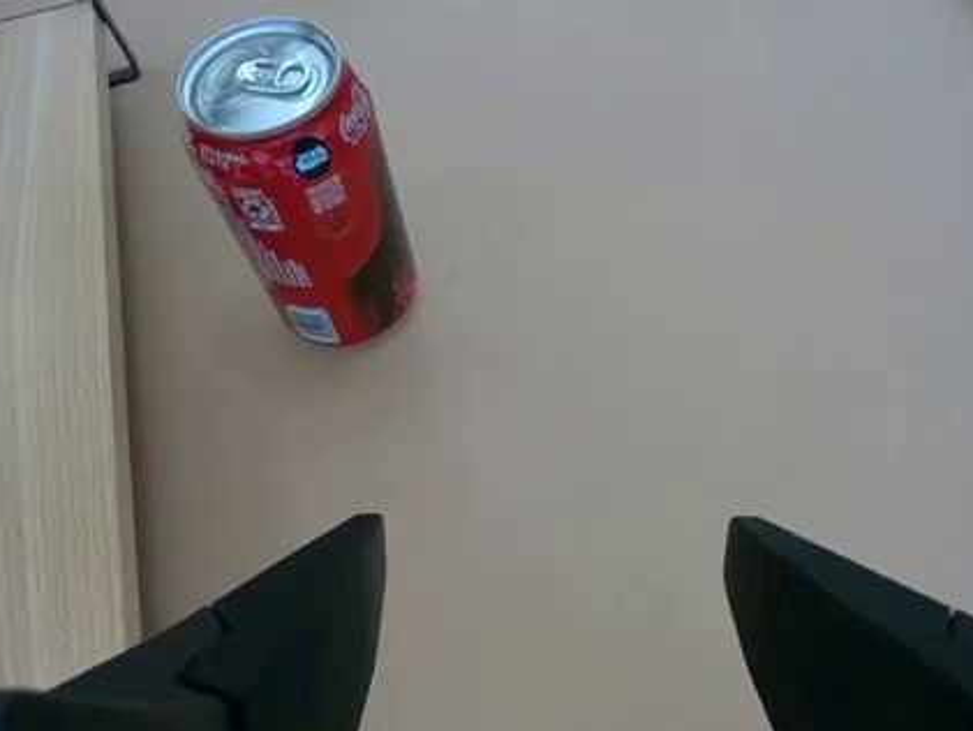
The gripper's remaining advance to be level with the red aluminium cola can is 149 mm.
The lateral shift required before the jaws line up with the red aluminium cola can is 73 mm left.
